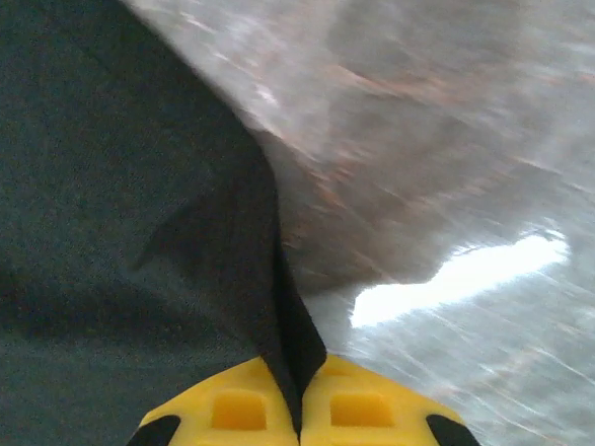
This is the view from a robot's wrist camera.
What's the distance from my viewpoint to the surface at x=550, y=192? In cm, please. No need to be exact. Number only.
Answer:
8
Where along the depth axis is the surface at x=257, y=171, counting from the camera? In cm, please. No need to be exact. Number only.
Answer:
9
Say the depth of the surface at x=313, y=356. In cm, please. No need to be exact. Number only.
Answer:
9
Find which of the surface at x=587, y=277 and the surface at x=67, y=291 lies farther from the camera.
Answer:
surface at x=67, y=291
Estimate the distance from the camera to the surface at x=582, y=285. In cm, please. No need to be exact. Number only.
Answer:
9
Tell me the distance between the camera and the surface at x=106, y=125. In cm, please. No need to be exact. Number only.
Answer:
10
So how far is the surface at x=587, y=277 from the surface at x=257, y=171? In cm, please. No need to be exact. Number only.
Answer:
8
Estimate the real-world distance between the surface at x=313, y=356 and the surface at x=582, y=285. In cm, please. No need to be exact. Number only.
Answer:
6
